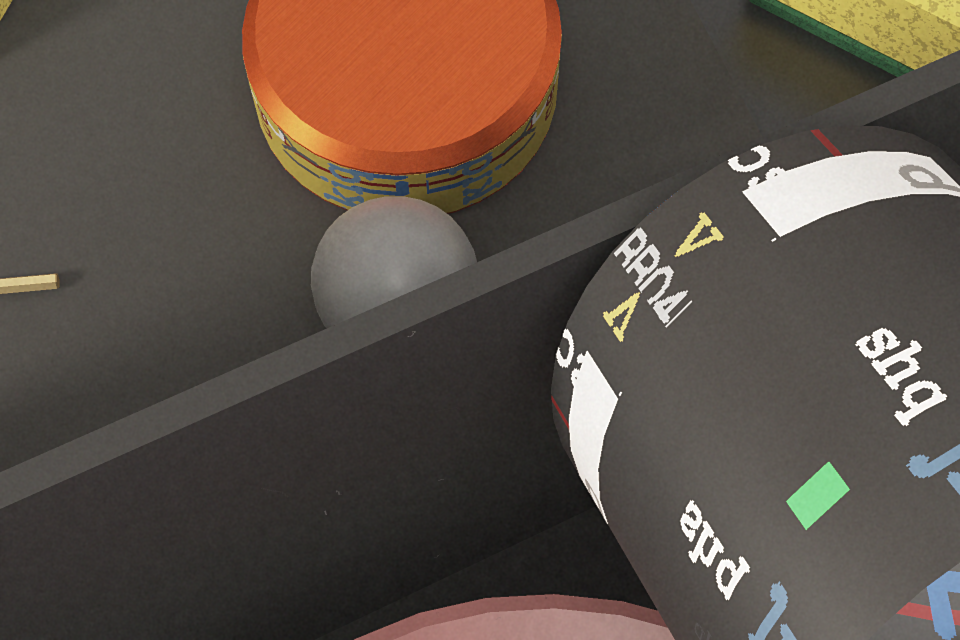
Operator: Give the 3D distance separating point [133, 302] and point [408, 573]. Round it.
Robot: The actual distance between point [133, 302] and point [408, 573] is close to 11 cm.
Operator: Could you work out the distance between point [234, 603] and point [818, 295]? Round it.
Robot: The 3D distance between point [234, 603] and point [818, 295] comes to 16 cm.
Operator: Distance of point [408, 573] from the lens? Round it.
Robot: Looking through the camera, point [408, 573] is about 37 cm away.
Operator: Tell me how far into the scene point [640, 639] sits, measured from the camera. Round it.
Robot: The camera sees point [640, 639] at a depth of 30 cm.
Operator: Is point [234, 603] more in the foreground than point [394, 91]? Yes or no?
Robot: Yes.
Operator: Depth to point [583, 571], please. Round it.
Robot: The distance from the camera to point [583, 571] is 39 cm.
